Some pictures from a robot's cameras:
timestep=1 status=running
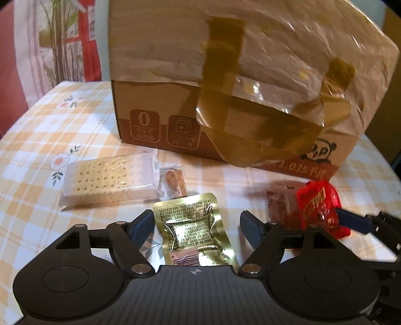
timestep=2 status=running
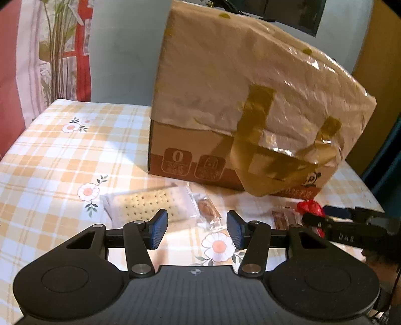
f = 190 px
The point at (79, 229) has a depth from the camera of 17 cm.
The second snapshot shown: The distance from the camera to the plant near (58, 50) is 33 cm.
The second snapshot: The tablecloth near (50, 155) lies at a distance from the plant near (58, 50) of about 35 cm.
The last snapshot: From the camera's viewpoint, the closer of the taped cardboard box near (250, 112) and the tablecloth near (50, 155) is the taped cardboard box.
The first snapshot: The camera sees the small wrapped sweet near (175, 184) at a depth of 18 cm.
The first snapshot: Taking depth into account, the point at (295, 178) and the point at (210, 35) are 19 cm apart.
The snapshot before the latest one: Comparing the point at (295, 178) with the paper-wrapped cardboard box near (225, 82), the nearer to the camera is the paper-wrapped cardboard box near (225, 82).
